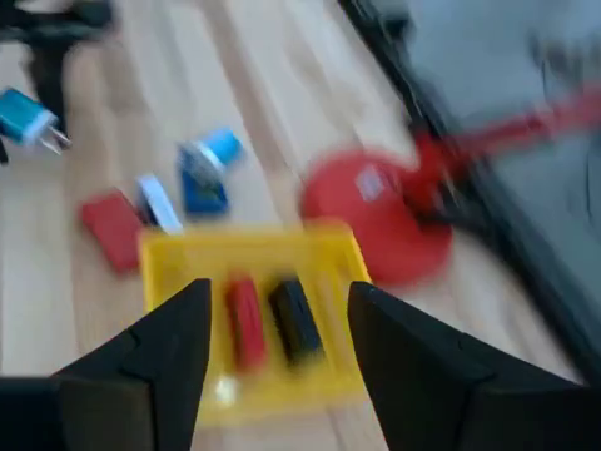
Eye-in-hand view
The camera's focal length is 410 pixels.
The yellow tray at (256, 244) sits 18 centimeters from the gripper's fingertips.
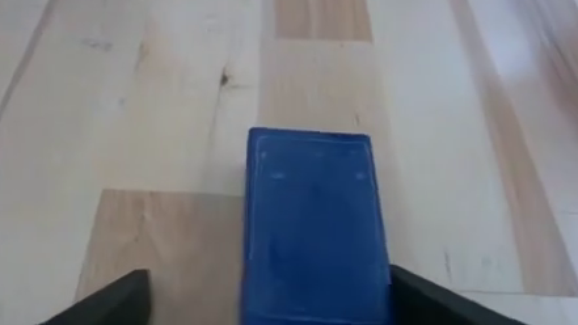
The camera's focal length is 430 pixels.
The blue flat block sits 2 centimeters from the gripper's fingertips.
